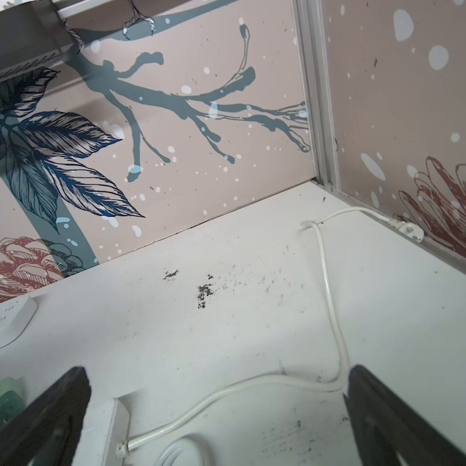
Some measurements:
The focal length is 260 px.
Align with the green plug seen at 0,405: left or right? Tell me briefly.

Left, no doubt.

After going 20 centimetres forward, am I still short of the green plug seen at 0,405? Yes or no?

No

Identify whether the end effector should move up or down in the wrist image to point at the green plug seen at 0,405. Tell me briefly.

Down, in the image.

